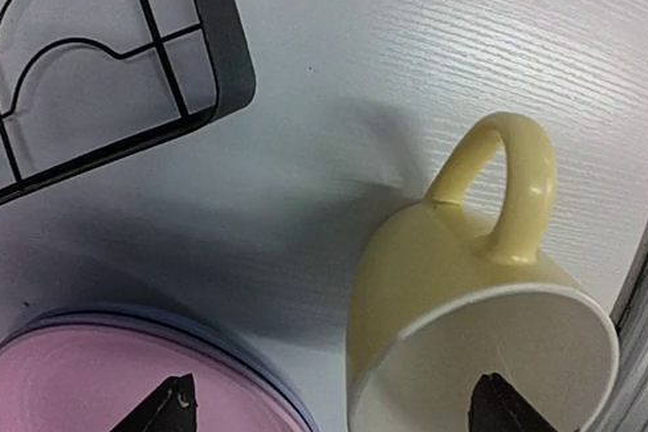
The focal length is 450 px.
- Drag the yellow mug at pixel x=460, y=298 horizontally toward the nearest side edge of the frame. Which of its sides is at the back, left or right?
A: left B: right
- A
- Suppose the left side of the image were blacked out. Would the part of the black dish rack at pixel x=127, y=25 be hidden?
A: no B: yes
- B
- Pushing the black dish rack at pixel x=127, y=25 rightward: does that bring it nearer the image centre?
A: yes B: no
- A
